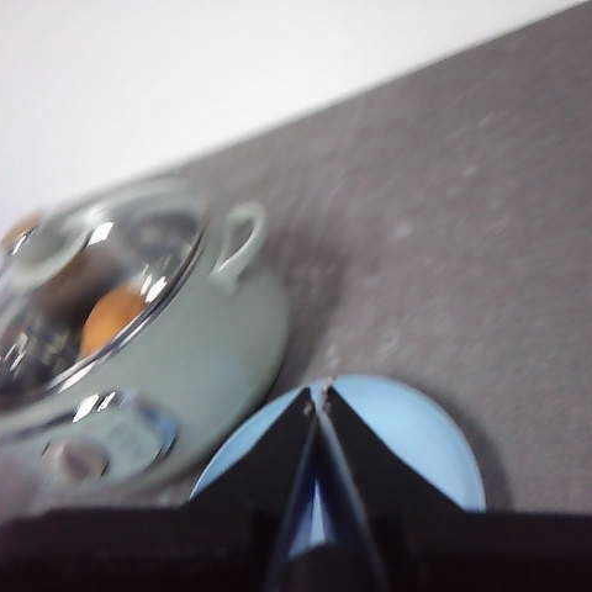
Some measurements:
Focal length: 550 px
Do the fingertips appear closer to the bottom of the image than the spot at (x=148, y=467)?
no

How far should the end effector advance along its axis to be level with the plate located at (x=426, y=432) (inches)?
~6.9 inches

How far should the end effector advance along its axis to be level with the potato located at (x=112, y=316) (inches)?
~11.3 inches

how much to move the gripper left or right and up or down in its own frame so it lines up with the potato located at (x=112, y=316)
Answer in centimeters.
16.0 centimeters to the left; 10.2 centimeters down

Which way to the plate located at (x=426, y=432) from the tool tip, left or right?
right

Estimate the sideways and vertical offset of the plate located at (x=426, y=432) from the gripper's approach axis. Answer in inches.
2.6 inches to the right; 5.2 inches down

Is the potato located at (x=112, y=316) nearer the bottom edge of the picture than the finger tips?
no

